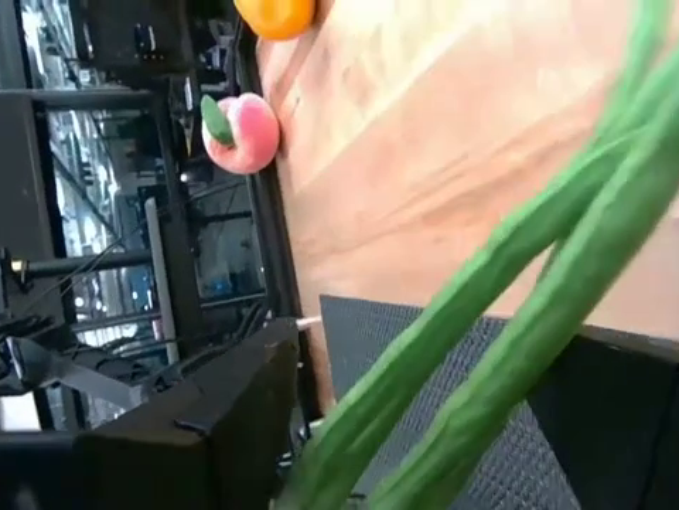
Would you say the spot at pixel column 582, row 57 sits under 9.9 centimetres away from the camera? (yes/no)

no

So how far away from us is the spot at pixel column 232, row 414 in this picture? Give it in cm.

6.8

Please compare the spot at pixel column 334, row 85 and the spot at pixel column 88, row 228 and say which is nearer to the camera.

spot at pixel column 334, row 85

The spot at pixel column 382, row 286 is how far from the camera? Give it in cm.

29.6

Depth check: is the spot at pixel column 364, row 267 in front of the spot at pixel column 471, row 21 from the camera's point of view? (yes/no)

no

Let me check the distance from the spot at pixel column 471, row 21 to the spot at pixel column 232, row 414. Give it in cm.

17.3

If you stretched a string from the spot at pixel column 382, row 286 straight to the spot at pixel column 364, row 267, how long would it be? Give it in cm.

2.9

